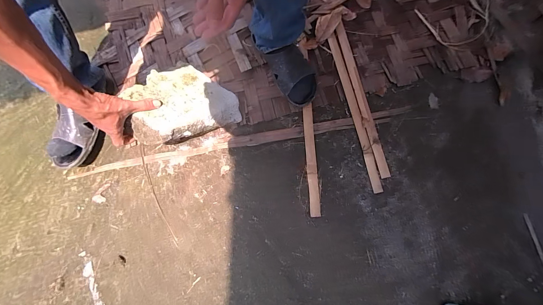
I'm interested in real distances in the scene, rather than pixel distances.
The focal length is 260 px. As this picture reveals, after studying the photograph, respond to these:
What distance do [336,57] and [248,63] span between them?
252 millimetres

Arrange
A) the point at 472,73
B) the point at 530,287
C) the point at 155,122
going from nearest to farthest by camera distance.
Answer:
the point at 155,122
the point at 530,287
the point at 472,73

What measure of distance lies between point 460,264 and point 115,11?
3.771 ft

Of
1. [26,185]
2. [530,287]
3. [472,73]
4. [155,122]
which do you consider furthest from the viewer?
[472,73]

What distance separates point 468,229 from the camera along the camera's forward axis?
594mm

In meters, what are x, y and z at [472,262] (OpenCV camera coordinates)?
(0.453, 0.248, 0.574)

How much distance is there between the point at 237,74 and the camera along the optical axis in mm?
728

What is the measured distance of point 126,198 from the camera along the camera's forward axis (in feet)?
2.076

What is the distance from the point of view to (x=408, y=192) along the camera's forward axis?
2.053ft

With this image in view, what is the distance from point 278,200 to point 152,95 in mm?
370

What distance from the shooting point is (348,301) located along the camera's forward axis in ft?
1.839

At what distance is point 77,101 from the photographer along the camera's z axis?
386mm

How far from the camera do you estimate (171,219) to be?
2.022 ft

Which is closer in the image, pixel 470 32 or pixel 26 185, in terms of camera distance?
pixel 26 185

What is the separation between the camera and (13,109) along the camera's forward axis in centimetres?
70.4

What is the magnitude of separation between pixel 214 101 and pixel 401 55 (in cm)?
55.4

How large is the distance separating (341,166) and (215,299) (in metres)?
0.428

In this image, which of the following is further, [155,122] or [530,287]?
[530,287]

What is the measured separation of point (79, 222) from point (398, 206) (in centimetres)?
77.3

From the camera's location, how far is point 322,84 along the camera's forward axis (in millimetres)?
715

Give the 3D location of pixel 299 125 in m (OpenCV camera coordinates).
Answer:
(0.075, -0.072, 0.684)

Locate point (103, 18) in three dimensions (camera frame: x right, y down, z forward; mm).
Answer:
(-511, -410, 777)

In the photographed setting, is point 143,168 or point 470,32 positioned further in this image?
point 470,32
